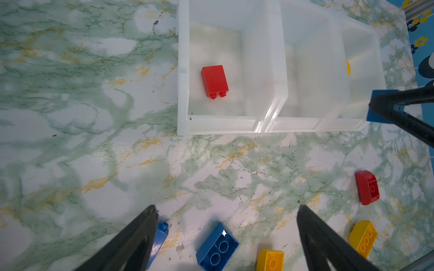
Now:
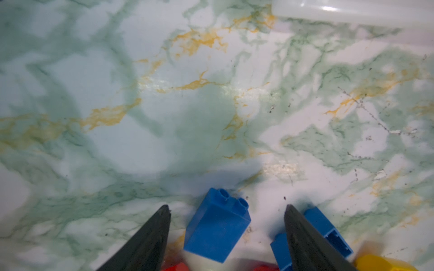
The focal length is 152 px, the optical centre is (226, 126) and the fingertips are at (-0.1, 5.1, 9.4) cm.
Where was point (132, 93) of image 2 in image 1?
[113, 170]
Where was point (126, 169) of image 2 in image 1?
[102, 215]
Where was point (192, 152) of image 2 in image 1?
[144, 198]
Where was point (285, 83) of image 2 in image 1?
[193, 156]
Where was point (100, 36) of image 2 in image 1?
[100, 145]
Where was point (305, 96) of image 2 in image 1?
[204, 161]
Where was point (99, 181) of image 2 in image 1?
[83, 225]
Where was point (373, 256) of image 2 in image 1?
[261, 251]
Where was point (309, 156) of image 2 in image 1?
[211, 191]
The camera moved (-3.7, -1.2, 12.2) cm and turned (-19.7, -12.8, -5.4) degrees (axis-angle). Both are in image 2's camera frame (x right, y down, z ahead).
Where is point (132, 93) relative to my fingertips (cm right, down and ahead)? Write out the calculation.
In image 1: (113, 170)
Lens distortion: small
Corrected for the turn = (113, 170) rotated by (19.7, 12.8, 5.4) degrees = (160, 107)
Shift in x = 160 - 132 = 28 px
Pixels from centre = 160 - 226 = -66 px
Depth = (focal length * move right - pixels from centre * move ahead) / shift = (152 * (-3.7) - (-66) * 12.2) / 28 = (-562.4 - (-805.2)) / 28 = 242.8 / 28 = 8.7 cm
Right of the camera ≈ -5.4 cm
Down from the camera ≈ -1.7 cm
Offset = (right, down, depth) - fingertips = (-5.4, -1.7, 8.7) - (-0.1, 5.1, 9.4) = (-5.3, -6.8, -0.7) cm
Between the fingers? no
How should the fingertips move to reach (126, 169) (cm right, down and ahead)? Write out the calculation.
In image 1: (102, 215)
Lens distortion: small
Corrected for the turn = (102, 215) rotated by (19.7, 12.8, 5.4) degrees = (156, 140)
Shift in x = 156 - 126 = 30 px
Pixels from centre = 156 - 226 = -70 px
Depth = (focal length * move right - pixels from centre * move ahead) / shift = (152 * (-3.7) - (-70) * 12.2) / 30 = (-562.4 - (-854)) / 30 = 291.6 / 30 = 9.7 cm
Right of the camera ≈ -6.5 cm
Down from the camera ≈ 2.6 cm
Offset = (right, down, depth) - fingertips = (-6.5, 2.6, 9.7) - (-0.1, 5.1, 9.4) = (-6.4, -2.5, 0.3) cm
Between the fingers? no
